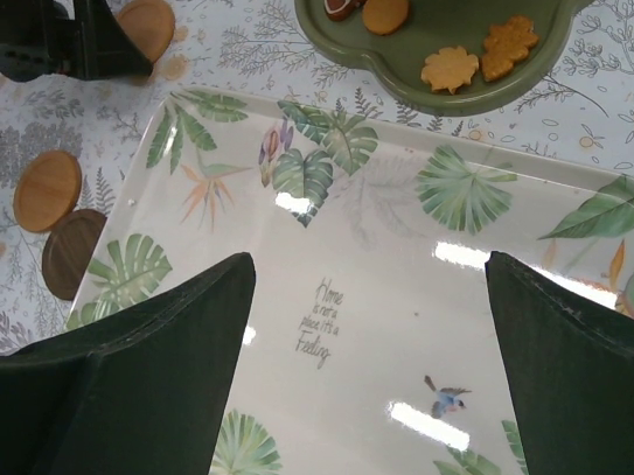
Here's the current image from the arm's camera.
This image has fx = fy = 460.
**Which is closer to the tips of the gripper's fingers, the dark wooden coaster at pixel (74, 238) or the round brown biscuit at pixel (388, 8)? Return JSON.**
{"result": "round brown biscuit"}

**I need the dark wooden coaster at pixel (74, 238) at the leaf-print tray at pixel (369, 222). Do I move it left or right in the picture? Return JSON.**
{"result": "right"}

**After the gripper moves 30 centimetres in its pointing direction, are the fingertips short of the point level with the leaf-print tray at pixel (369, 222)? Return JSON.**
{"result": false}

